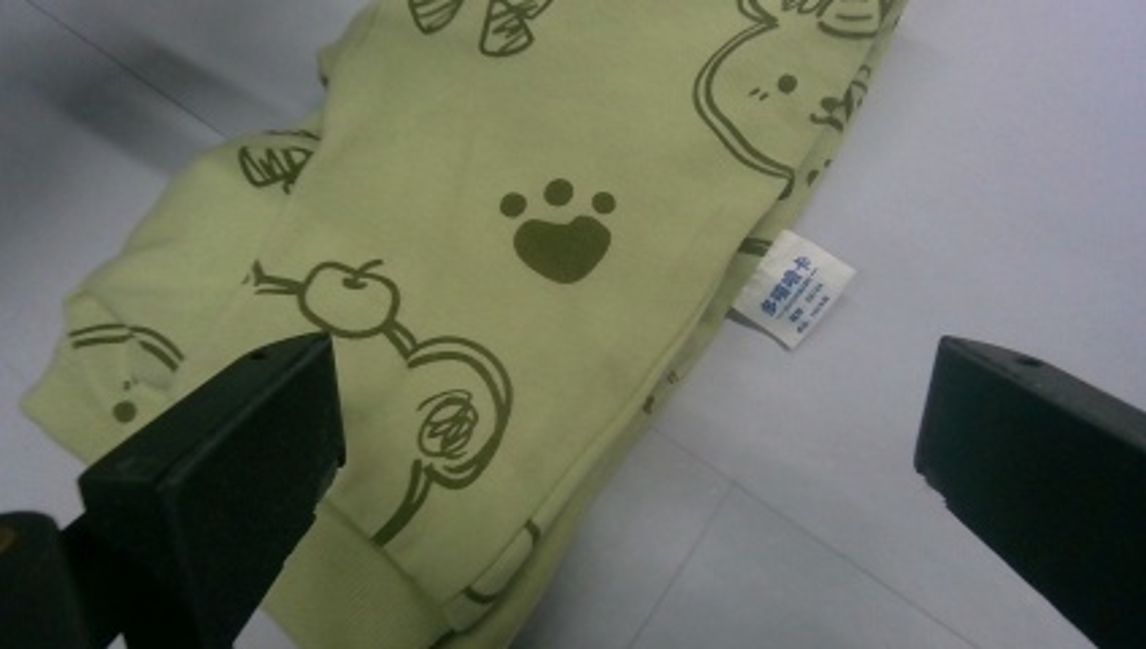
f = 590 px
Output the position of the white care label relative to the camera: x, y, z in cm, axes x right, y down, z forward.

(5.9, -1.1, 15.1)

